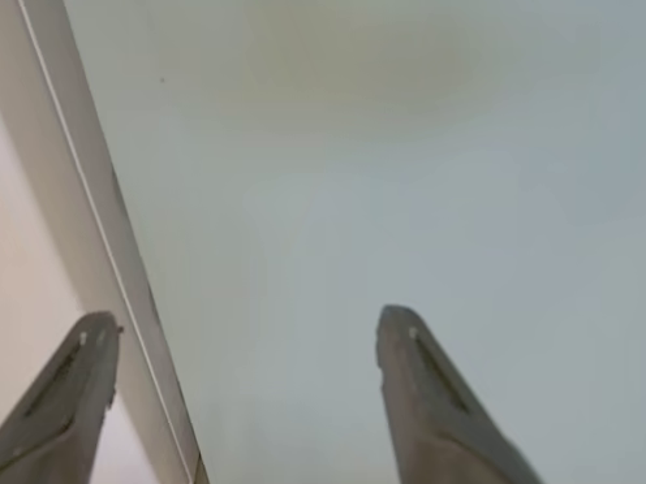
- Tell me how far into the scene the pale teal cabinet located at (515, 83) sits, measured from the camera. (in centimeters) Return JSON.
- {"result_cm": 25.8}
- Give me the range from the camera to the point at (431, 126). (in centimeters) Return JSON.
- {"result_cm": 26.8}
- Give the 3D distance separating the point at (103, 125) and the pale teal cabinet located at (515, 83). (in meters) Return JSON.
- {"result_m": 0.167}
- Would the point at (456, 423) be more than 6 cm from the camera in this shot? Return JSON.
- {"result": true}
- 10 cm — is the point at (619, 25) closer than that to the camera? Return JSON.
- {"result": false}
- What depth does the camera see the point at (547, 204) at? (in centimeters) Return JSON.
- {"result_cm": 29.9}
